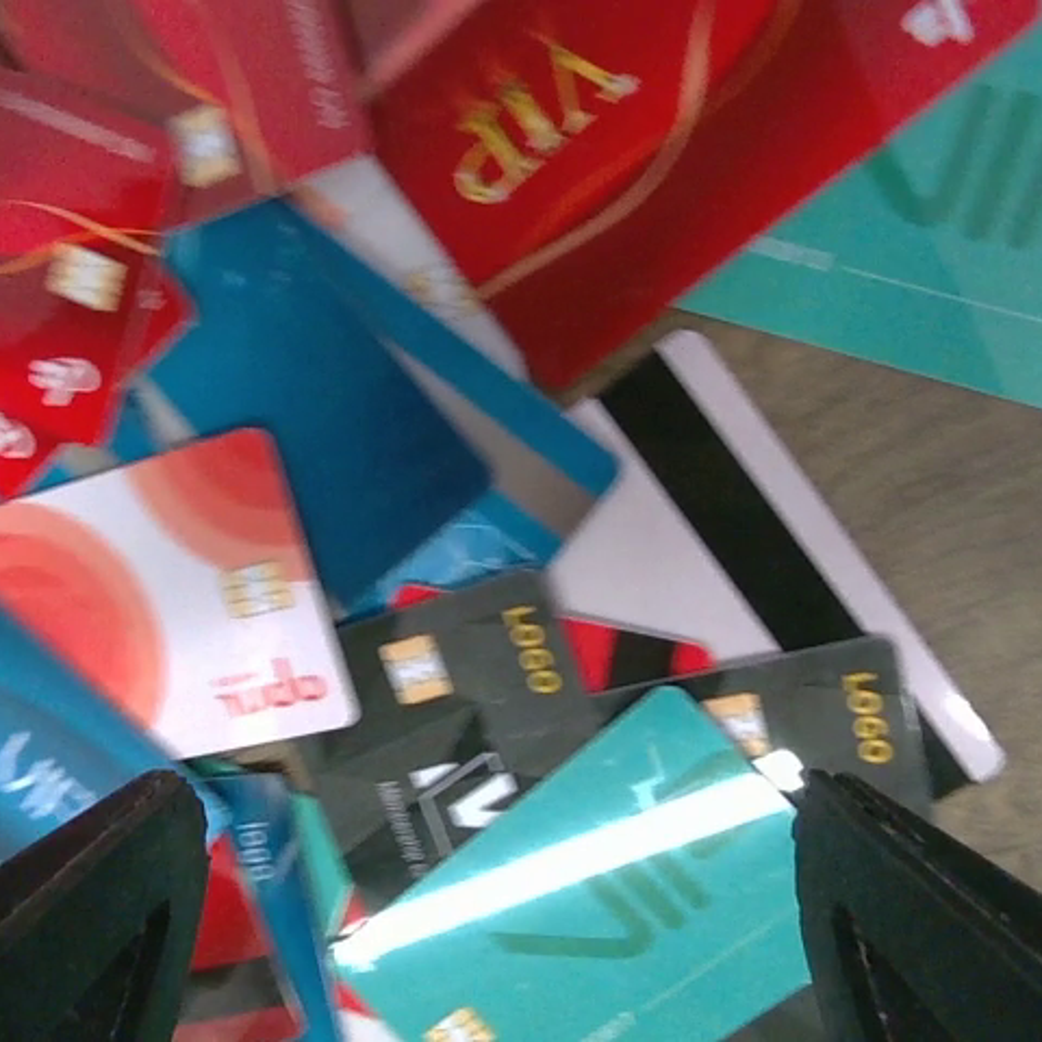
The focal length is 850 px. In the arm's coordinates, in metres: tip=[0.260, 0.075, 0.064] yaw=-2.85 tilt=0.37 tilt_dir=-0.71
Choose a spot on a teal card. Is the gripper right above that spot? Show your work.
Teal card: pixel (999, 255)
Where the gripper would land: (559, 689)
Offset right in the picture ~ 0.063 m
Offset up in the picture ~ 0.069 m
Picture right, in the arm's axes = (cos(yaw), sin(yaw)) = (cos(-2.85), sin(-2.85)) = (-0.958, -0.287)
Picture up, in the arm's axes = (-sin(yaw), cos(yaw)) = (0.287, -0.958)
Move = offset right * picture right + offset up * picture up = 0.063 * (-0.958, -0.287) + 0.069 * (0.287, -0.958) = (-0.041, -0.084) m
New position = tip + move = (0.260, 0.075) + (-0.041, -0.084) = (0.219, -0.009) m
Distance to move = sqrt((-0.041)**2 + (-0.084)**2) = 0.093 m
Lined up (within 0.02 m)? 0.093 >= 0.02, so no
